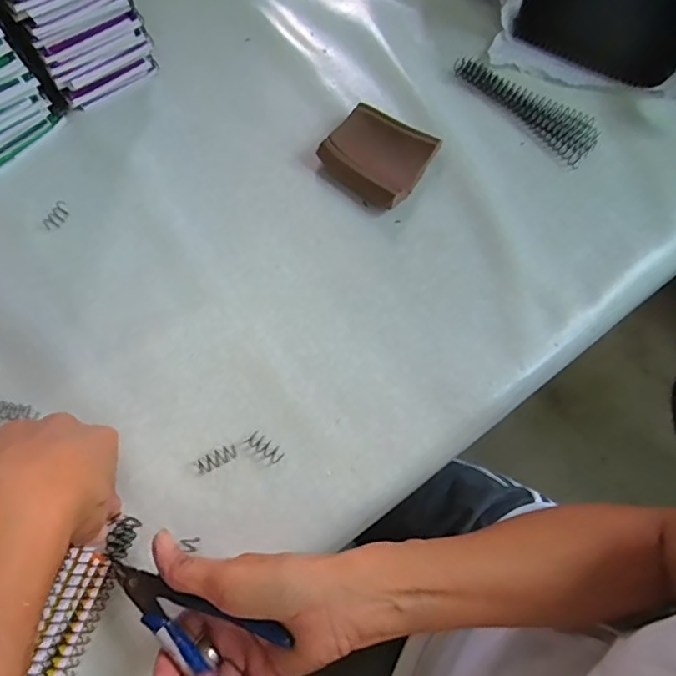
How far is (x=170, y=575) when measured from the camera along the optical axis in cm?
31.4

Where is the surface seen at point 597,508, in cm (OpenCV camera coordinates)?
(17.8, 11.7, 35.5)

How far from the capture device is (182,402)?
0.401 metres

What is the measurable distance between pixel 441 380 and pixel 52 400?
29.5cm

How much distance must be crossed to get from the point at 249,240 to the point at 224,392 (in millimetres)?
136

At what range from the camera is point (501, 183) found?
474 millimetres

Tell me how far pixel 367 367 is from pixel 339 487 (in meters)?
0.093

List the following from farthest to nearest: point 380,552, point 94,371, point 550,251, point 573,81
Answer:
point 573,81 → point 550,251 → point 94,371 → point 380,552

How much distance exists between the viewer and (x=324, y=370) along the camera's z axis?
16.12 inches

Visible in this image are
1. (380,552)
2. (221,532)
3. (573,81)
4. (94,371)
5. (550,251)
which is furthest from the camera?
(573,81)

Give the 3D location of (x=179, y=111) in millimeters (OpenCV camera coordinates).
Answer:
(-153, -219, 499)

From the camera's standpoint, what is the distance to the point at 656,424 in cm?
125.9

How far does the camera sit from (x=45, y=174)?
0.470 metres

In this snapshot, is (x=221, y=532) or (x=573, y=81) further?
(x=573, y=81)

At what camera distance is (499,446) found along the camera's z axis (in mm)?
1326

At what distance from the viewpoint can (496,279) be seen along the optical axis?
17.32 inches

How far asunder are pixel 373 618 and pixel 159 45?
55.1cm

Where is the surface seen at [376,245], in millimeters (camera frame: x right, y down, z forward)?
(34, -81, 450)

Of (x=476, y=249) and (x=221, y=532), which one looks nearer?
(x=221, y=532)

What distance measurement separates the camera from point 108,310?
42.6 centimetres

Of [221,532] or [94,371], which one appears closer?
[221,532]

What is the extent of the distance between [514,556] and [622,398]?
111.2 cm

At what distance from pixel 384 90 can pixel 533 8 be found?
26.1 centimetres
